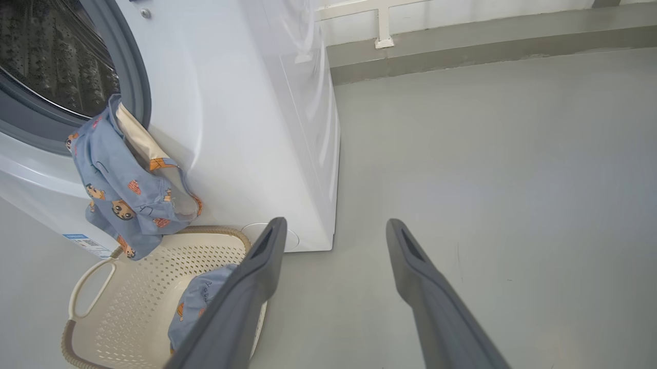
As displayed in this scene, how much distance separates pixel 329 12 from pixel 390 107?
1.295ft

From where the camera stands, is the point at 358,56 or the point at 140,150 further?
the point at 358,56

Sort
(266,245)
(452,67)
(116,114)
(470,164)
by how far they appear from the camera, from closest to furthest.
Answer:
1. (266,245)
2. (116,114)
3. (470,164)
4. (452,67)

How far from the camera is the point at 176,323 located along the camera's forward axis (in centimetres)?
44.2

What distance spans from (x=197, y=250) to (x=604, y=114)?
0.98m

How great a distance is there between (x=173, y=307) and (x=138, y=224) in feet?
0.72

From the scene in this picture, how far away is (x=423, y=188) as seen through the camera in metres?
0.55

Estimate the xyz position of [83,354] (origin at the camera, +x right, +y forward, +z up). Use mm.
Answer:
(-365, 350, -255)

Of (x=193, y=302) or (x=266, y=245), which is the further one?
(x=193, y=302)

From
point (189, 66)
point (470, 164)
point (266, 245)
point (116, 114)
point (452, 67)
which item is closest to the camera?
point (266, 245)

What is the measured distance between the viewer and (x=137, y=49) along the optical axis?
0.24 m

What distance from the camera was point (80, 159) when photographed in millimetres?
318

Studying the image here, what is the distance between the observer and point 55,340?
1.654ft

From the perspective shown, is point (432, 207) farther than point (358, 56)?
No

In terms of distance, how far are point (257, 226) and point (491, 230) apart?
16.66 inches

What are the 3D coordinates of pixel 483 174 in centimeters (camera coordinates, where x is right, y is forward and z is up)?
(33.9, 54.1, 2.2)

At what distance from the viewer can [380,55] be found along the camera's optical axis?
2.838 feet

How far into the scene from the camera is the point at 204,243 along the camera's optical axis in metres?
0.46

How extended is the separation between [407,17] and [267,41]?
0.91 meters

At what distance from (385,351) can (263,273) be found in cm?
38.8

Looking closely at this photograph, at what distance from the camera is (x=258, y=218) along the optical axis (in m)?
0.41

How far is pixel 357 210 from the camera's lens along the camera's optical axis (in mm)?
553

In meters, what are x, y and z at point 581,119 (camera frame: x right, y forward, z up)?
(0.617, 0.582, 0.160)
